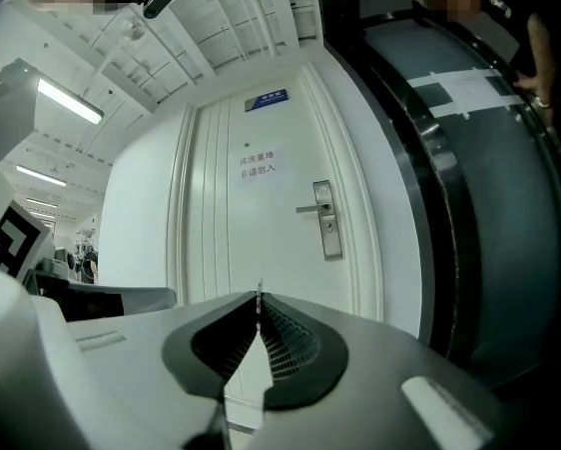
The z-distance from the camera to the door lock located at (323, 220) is 60.8cm.
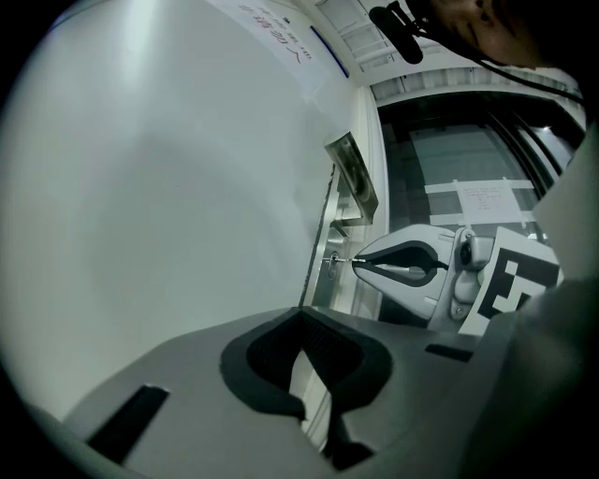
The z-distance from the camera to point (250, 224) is 11.2cm.
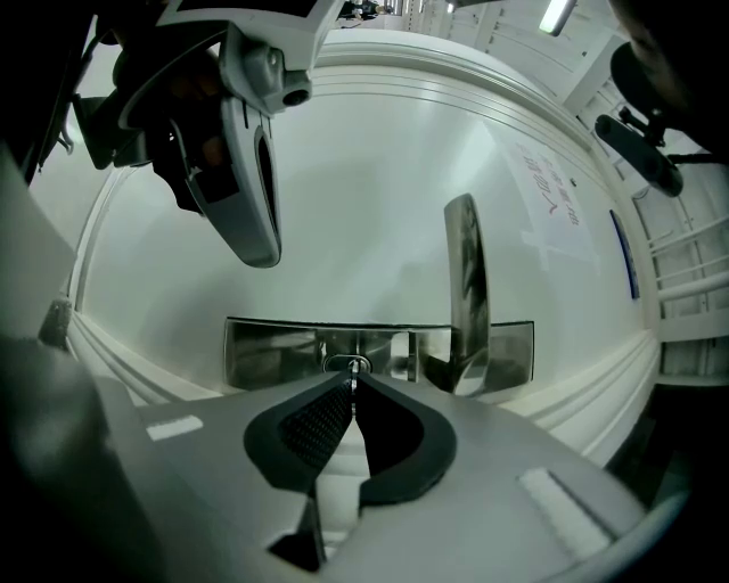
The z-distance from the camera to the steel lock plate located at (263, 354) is 13.7cm.
